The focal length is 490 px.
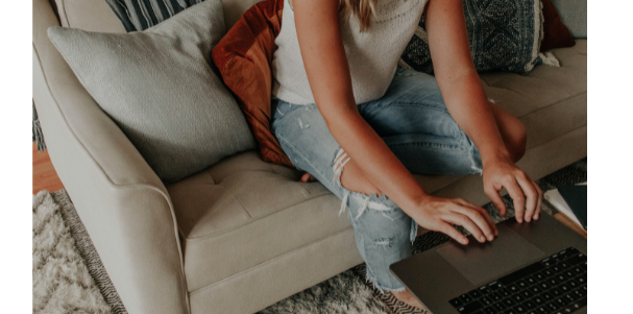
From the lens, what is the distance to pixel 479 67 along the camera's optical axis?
5.50 ft

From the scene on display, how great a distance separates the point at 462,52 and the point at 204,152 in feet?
2.14

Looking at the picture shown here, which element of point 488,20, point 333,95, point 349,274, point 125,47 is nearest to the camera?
point 333,95

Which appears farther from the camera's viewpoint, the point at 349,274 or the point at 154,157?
the point at 349,274

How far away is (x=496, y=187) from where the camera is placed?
3.02ft

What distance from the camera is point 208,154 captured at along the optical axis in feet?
3.91

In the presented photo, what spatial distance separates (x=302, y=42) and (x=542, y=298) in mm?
621

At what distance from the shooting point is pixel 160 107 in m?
1.11

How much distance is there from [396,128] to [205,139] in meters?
0.47

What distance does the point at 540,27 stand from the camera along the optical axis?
1731 millimetres

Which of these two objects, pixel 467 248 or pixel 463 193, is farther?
pixel 463 193

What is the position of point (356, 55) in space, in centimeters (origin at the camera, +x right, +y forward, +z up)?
(9, 114, 23)

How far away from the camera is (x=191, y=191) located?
1112mm

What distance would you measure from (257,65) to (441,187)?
57cm

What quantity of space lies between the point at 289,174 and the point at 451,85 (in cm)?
45

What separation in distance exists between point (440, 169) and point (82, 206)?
0.85m

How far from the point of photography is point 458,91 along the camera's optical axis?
111 centimetres

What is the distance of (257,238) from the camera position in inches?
40.5

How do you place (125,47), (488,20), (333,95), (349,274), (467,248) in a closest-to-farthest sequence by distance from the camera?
(467,248) < (333,95) < (125,47) < (349,274) < (488,20)

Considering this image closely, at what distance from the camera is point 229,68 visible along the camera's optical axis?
1244mm

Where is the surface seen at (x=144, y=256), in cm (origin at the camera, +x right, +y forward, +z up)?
(-32, 90, -18)

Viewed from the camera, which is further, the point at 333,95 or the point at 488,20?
the point at 488,20

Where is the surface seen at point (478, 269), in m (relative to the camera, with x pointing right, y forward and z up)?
(0.25, 0.75, -0.17)
